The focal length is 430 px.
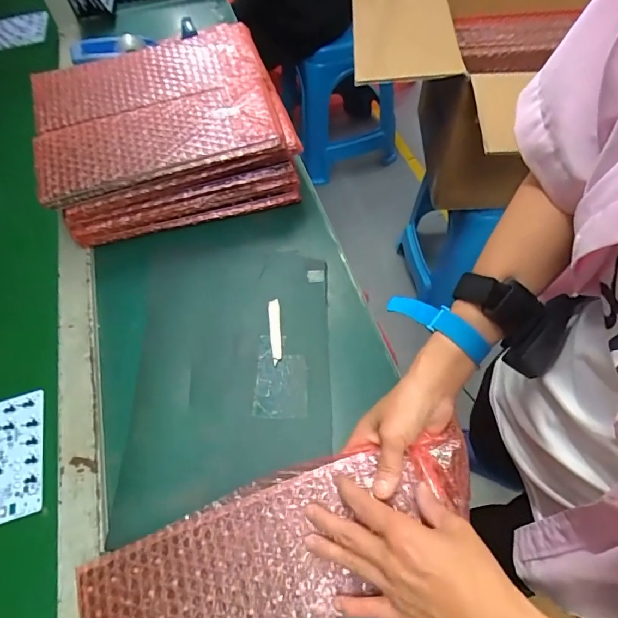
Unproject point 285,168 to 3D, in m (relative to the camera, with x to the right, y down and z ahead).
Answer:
(-0.029, -0.177, 0.543)

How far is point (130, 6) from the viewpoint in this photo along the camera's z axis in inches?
35.33

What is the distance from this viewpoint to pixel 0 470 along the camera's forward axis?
1.370ft

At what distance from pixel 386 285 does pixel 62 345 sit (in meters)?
1.33

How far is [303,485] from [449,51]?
1.31m

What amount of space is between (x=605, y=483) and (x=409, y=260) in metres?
1.09

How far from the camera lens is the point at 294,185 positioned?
0.56 m

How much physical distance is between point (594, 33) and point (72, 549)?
53.3 cm

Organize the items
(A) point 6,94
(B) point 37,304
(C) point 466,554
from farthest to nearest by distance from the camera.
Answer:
(A) point 6,94, (B) point 37,304, (C) point 466,554

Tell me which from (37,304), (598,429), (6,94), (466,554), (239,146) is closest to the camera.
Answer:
(466,554)

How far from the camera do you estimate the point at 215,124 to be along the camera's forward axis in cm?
50.8

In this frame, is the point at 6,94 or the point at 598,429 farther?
the point at 6,94

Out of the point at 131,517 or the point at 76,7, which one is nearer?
the point at 131,517

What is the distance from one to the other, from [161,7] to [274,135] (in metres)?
0.64

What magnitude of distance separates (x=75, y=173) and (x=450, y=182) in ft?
2.14

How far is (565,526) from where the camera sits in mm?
367

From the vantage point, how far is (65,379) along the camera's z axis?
45.9cm

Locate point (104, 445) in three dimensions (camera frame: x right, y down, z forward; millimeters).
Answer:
(-200, 134, 423)

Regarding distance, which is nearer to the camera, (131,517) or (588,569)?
(588,569)

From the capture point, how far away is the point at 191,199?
0.54m

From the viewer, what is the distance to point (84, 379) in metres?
0.46

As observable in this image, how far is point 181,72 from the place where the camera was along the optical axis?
545 mm

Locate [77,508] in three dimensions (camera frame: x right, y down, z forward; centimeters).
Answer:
(-20.9, 18.0, 38.9)
